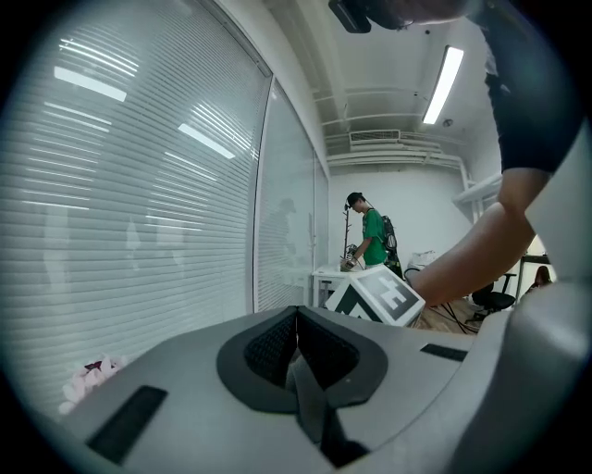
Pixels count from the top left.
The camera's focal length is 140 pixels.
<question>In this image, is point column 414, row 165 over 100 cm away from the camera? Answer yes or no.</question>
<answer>yes</answer>
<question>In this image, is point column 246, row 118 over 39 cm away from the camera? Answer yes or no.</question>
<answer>yes</answer>
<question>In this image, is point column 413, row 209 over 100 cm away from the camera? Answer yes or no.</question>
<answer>yes</answer>
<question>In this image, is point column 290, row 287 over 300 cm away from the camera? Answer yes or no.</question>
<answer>no</answer>
